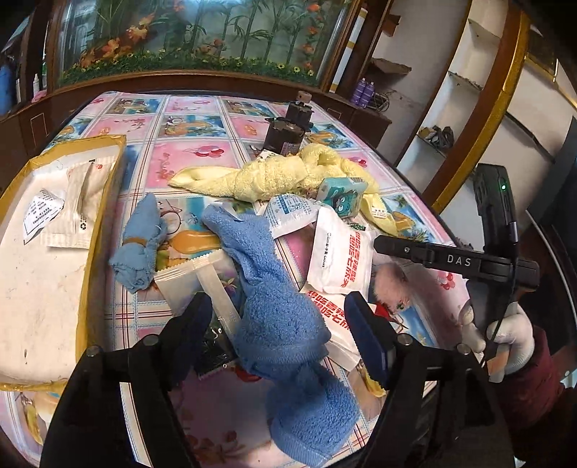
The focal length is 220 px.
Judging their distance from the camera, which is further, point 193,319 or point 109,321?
point 109,321

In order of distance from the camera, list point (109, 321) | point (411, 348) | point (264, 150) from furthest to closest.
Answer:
point (264, 150)
point (109, 321)
point (411, 348)

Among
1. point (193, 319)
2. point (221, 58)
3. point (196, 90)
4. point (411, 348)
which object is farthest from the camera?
point (221, 58)

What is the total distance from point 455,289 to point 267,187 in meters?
0.320

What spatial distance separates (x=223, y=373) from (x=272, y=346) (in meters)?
0.053

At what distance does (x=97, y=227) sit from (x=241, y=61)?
1376 mm

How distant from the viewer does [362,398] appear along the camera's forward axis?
13.7 centimetres

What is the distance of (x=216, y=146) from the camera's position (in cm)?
32.9

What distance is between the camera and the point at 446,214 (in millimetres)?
1113

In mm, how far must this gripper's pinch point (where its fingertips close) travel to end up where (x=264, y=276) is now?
18

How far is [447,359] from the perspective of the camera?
2.22 inches

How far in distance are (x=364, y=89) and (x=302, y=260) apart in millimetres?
1571

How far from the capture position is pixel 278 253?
21.9cm

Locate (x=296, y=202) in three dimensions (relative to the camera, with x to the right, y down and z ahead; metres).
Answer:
(0.020, -0.034, 0.222)

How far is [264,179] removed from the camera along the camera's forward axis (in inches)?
9.31

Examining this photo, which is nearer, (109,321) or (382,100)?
(109,321)

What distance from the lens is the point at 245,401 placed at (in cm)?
12.1

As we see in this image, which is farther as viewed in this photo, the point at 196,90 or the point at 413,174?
the point at 413,174

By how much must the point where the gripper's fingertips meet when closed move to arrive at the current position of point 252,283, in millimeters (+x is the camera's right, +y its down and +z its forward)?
(-17, -3, 15)

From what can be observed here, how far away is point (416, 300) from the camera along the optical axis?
22.5 cm

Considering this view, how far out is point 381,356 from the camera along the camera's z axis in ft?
0.221

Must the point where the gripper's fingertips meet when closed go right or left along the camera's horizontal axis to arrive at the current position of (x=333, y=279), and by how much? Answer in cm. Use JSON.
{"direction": "right", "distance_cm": 4.8}

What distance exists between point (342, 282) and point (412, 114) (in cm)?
173.3

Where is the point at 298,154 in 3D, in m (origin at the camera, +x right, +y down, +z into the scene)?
(0.033, -0.127, 0.329)

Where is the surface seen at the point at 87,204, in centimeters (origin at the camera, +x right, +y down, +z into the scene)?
(-19.3, -3.3, 16.3)

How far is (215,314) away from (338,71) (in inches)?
70.18

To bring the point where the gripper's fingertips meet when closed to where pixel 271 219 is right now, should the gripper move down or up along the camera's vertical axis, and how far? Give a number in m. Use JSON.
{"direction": "up", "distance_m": 0.052}
